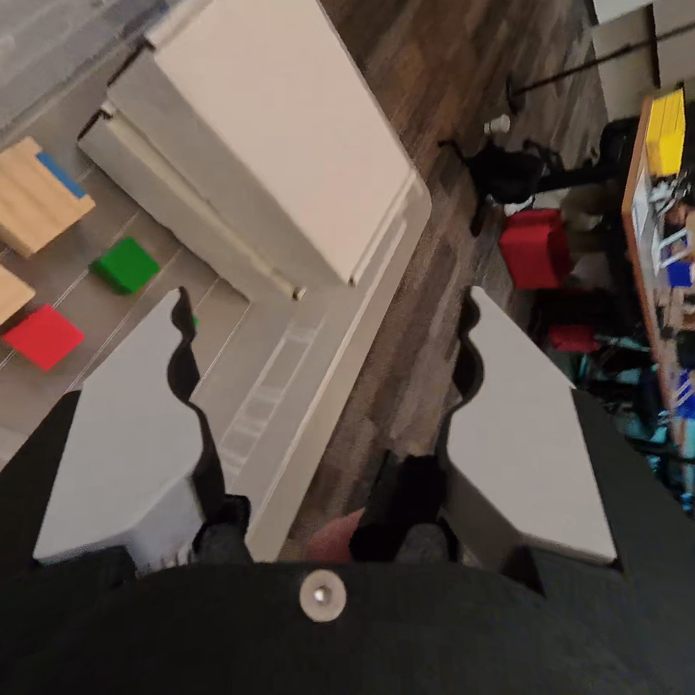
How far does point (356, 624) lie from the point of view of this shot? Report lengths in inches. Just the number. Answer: 1.9
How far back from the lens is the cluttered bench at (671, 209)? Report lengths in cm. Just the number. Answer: 194.2
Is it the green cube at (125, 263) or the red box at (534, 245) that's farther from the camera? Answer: red box
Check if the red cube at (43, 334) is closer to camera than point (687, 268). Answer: yes
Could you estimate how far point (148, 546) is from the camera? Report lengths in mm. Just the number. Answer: 63
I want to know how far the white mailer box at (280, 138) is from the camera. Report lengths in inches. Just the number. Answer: 7.6
